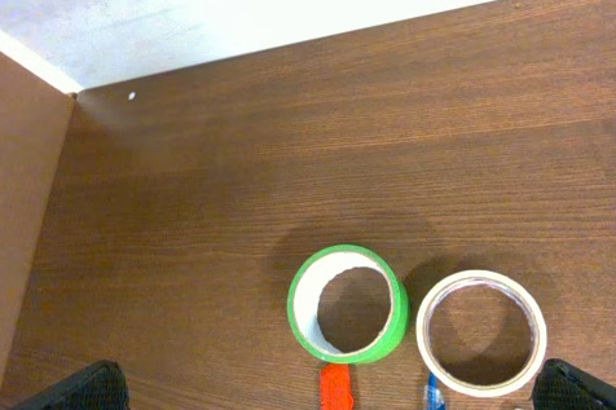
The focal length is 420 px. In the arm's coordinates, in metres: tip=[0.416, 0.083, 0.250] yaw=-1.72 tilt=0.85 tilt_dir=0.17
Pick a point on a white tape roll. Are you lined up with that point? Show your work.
White tape roll: pixel (473, 277)
Spot straight below the gripper: (439, 382)
Offset right in the image ≈ 0.031 m
Offset up in the image ≈ 0.077 m
Image right, in the arm's axes = (cos(yaw), sin(yaw)) = (cos(-1.72), sin(-1.72)) = (-0.149, -0.989)
Image up, in the arm's axes = (-sin(yaw), cos(yaw)) = (0.989, -0.149)
Move = offset right × image right + offset up × image up = 0.031 × (-0.149, -0.989) + 0.077 × (0.989, -0.149) = (0.072, -0.042) m
New position = tip + move = (0.416, 0.083) + (0.072, -0.042) = (0.488, 0.041) m
Distance to move = √(0.072² + (-0.042)²) = 0.083 m
Lined up (within 0.02 m)? 0.083 ≥ 0.02, so no
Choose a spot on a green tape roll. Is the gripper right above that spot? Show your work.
Green tape roll: pixel (341, 258)
Spot straight below the gripper: (439, 382)
Offset right in the image ≈ -0.071 m
Offset up in the image ≈ 0.096 m
Image right, in the arm's axes = (cos(yaw), sin(yaw)) = (cos(-1.72), sin(-1.72)) = (-0.149, -0.989)
Image up, in the arm's axes = (-sin(yaw), cos(yaw)) = (0.989, -0.149)
Move = offset right × image right + offset up × image up = -0.071 × (-0.149, -0.989) + 0.096 × (0.989, -0.149) = (0.106, 0.056) m
New position = tip + move = (0.416, 0.083) + (0.106, 0.056) = (0.522, 0.139) m
Distance to move = √(0.106² + 0.056²) = 0.120 m
Lined up (within 0.02 m)? 0.120 ≥ 0.02, so no
